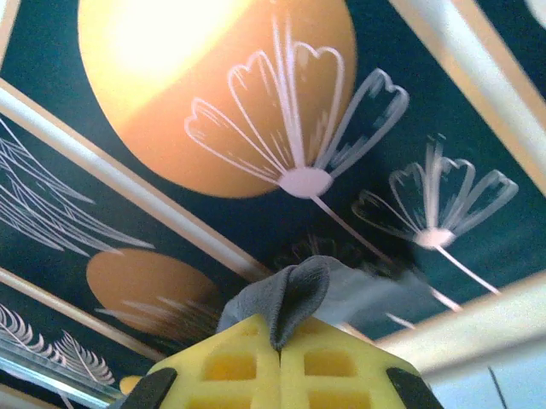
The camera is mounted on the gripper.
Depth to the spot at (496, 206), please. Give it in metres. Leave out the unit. 0.361
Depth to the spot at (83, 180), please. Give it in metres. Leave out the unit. 0.418
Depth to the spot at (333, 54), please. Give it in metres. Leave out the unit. 0.292
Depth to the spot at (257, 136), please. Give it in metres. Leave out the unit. 0.350
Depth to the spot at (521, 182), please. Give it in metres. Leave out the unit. 0.340
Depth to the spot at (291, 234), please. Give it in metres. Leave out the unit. 0.426
